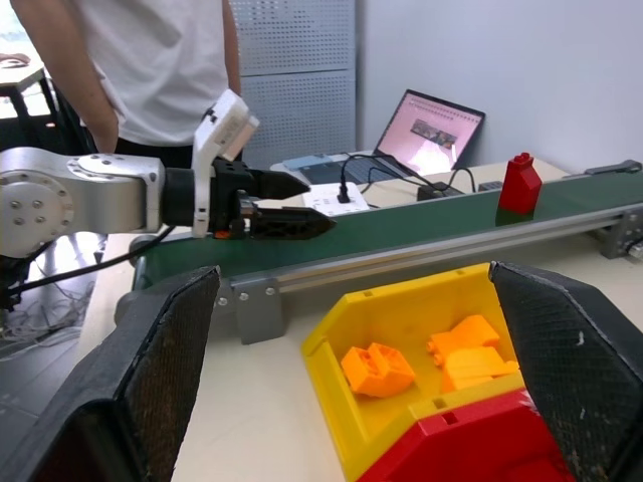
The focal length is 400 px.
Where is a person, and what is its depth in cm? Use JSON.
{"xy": [151, 66], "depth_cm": 86.4}
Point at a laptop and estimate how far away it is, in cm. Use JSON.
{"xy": [428, 130], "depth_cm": 110.6}
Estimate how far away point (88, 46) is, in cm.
82.1
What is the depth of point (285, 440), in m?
0.302
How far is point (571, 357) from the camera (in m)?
0.071
